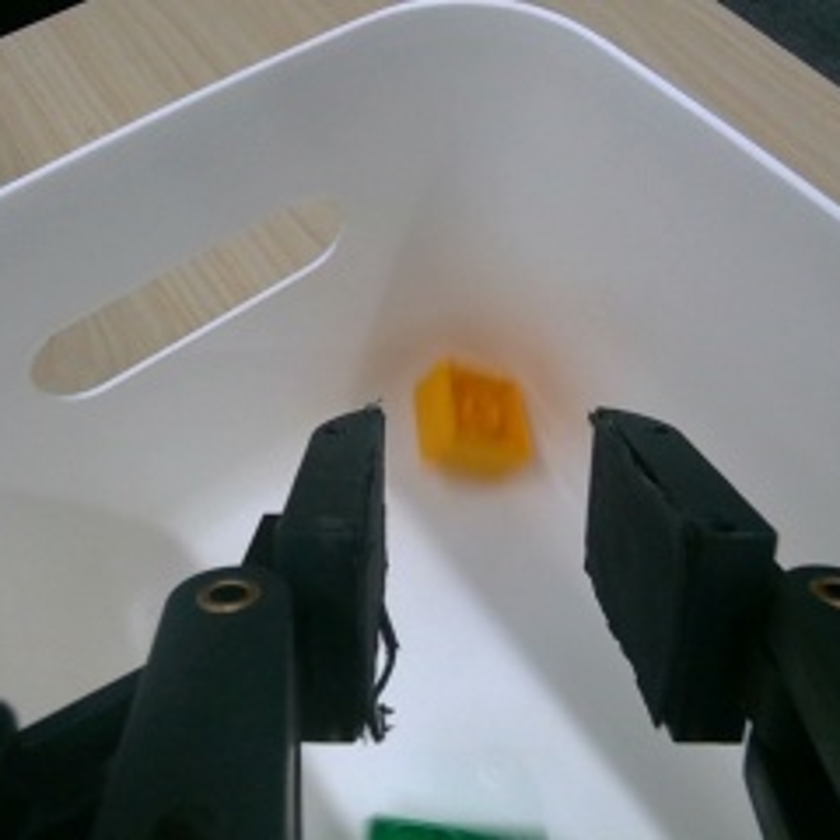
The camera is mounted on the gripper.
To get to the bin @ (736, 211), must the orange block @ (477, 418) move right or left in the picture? right
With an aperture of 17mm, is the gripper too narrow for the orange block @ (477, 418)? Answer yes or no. Yes
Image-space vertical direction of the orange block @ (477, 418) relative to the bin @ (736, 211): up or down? down
